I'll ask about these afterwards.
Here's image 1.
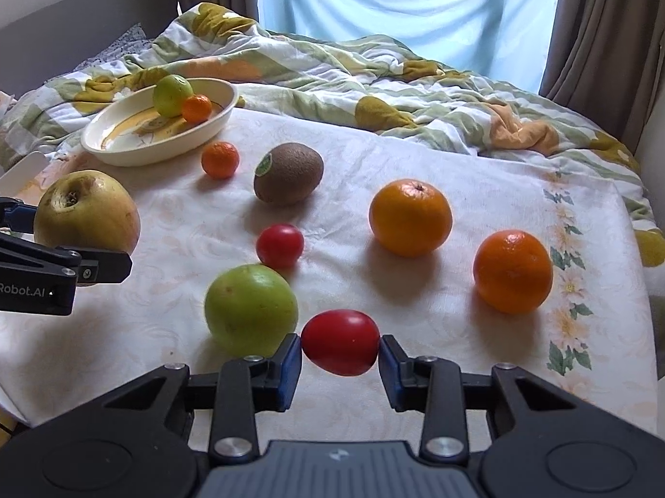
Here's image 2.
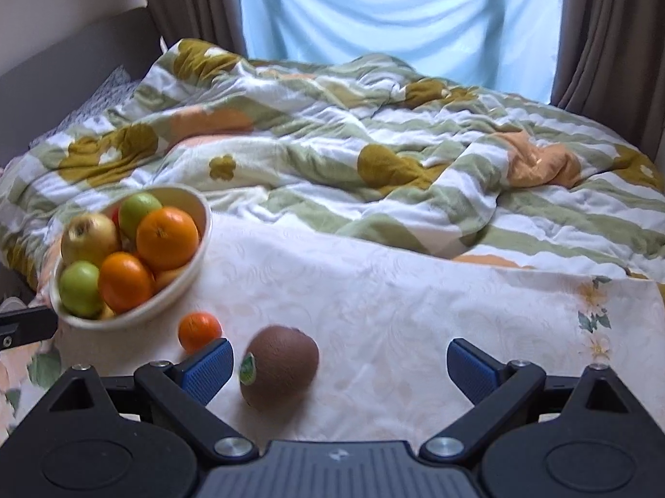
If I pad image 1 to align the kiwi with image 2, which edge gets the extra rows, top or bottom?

top

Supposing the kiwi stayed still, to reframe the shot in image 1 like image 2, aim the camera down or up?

up

